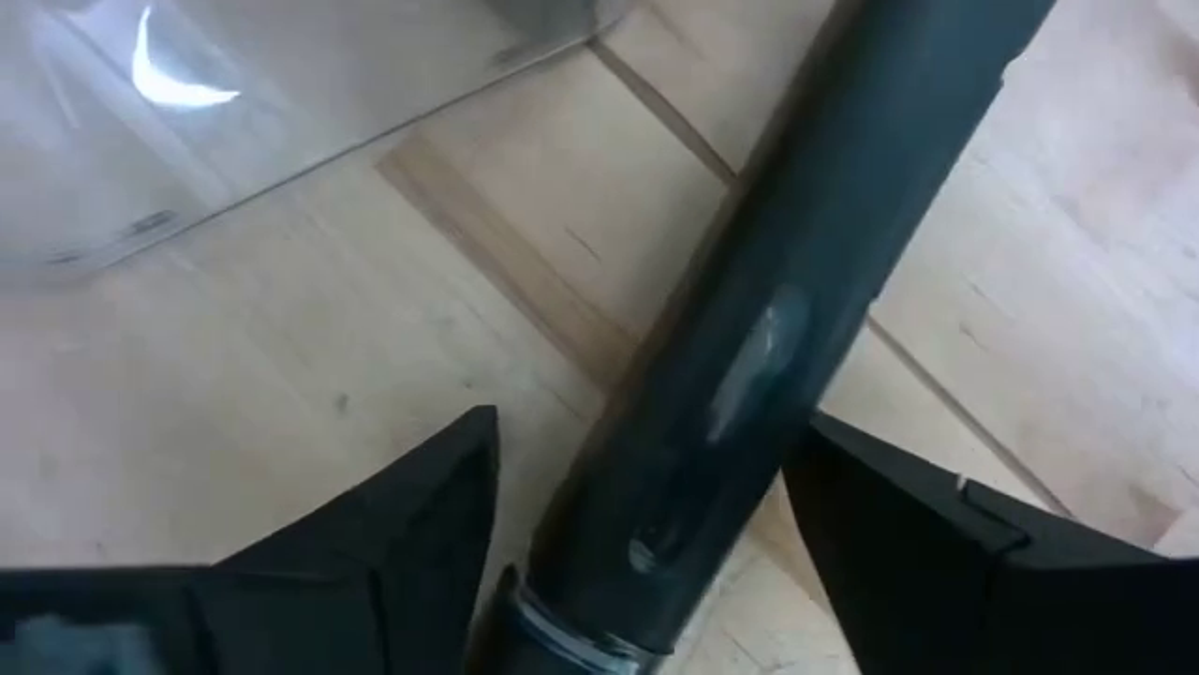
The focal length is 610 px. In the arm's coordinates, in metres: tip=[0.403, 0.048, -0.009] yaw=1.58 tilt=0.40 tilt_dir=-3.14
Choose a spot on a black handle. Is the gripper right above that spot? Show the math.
Black handle: pixel (750, 375)
Where the gripper would land: (655, 438)
Gap right in the picture ≈ 0.010 m
Gap up in the picture ≈ 0.012 m
Picture right, in the arm's axes = (cos(yaw), sin(yaw)) = (cos(1.58), sin(1.58)) = (-0.009, 1.000)
Picture up, in the arm's axes = (-sin(yaw), cos(yaw)) = (-1.000, -0.009)
Move = gap right × picture right + gap up × picture up = 0.010 × (-0.009, 1.000) + 0.012 × (-1.000, -0.009) = (-0.012, 0.010) m
Goal = tip + move = (0.403, 0.048) + (-0.012, 0.010) = (0.391, 0.058) m
Length of the move = √((-0.012)² + 0.010²) = 0.016 m
Lined up (within 0.02 m)? 0.016 < 0.02, so yes
